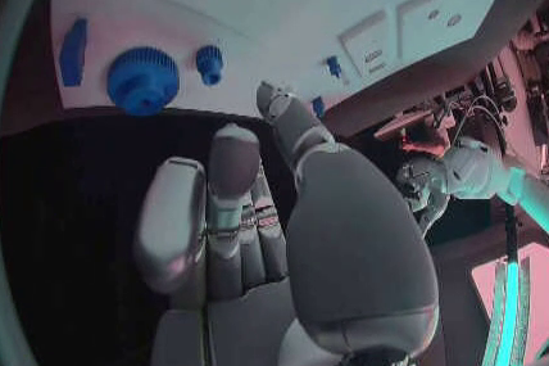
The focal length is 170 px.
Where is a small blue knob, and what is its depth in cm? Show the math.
Pixel: (208, 64)
Edges: (209, 45), (209, 85)
Span in pixels = 85 − 45 = 40 px
Actual span ≈ 2.7 cm
Depth = focal length × actual span / span in pixels = 170 × 2.7 / 40 = 11.5 cm
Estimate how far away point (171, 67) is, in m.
0.107
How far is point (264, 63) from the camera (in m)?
0.161
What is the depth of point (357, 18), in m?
0.131
